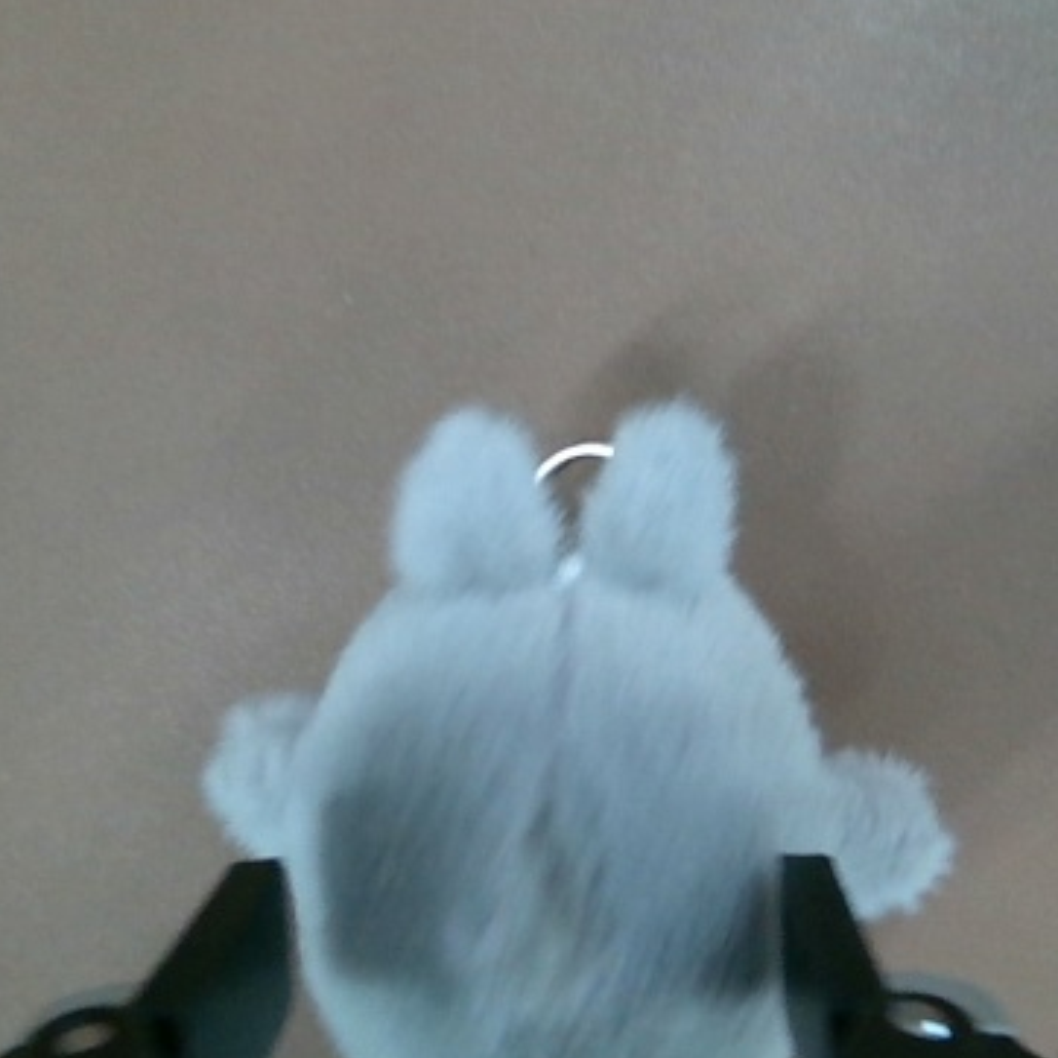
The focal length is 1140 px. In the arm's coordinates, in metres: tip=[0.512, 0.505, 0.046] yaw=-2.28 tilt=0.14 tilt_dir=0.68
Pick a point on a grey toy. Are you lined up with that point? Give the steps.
Grey toy: pixel (556, 808)
Spot straight below the gripper: (531, 898)
Offset right in the image ≈ 0.008 m
Offset up in the image ≈ 0.021 m
Image right, in the arm's axes = (cos(yaw), sin(yaw)) = (cos(-2.28), sin(-2.28)) = (-0.651, -0.759)
Image up, in the arm's axes = (-sin(yaw), cos(yaw)) = (0.759, -0.651)
Move = offset right × image right + offset up × image up = 0.008 × (-0.651, -0.759) + 0.021 × (0.759, -0.651) = (0.011, -0.020) m
New position = tip + move = (0.512, 0.505) + (0.011, -0.020) = (0.523, 0.485) m
Distance to move = √(0.011² + (-0.020)²) = 0.023 m
Lined up (within 0.02 m)? 0.023 ≥ 0.02, so no
